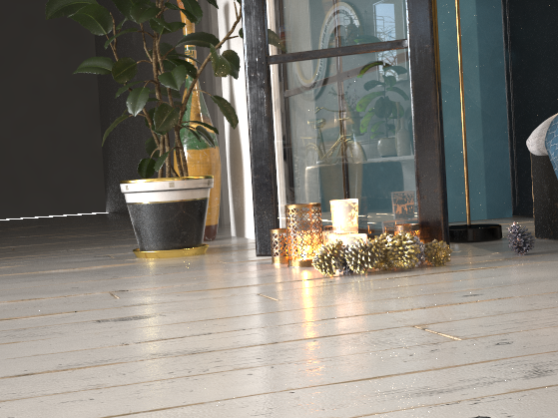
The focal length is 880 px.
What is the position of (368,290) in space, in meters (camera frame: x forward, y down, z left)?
(2.02, 0.19, -0.21)

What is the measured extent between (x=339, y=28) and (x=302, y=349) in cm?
162

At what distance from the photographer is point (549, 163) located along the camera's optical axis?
2.99 m

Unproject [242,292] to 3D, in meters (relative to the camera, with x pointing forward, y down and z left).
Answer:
(2.14, 0.20, 0.09)

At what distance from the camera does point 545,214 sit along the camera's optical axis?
303cm

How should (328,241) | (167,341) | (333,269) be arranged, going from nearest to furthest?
1. (167,341)
2. (333,269)
3. (328,241)

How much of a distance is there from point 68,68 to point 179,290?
25.4 feet

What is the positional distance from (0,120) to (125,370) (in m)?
8.51

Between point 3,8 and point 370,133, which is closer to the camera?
point 370,133

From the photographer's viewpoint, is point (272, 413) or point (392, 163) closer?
point (272, 413)

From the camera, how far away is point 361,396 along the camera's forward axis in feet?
3.54

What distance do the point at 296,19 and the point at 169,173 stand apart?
828 millimetres

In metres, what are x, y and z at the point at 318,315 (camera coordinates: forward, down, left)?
(1.71, 0.21, -0.08)

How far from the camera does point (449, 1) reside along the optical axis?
14.0 feet

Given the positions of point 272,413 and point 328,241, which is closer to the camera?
point 272,413

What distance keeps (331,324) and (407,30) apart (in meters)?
1.36

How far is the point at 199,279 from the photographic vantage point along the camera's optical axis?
247 cm

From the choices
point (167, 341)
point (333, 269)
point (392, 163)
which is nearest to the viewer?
point (167, 341)

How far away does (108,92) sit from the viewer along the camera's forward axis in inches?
354

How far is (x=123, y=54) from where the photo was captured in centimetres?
806

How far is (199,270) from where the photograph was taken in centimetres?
271

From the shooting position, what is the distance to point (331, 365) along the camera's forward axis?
1.26 meters

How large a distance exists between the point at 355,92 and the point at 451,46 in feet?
5.42
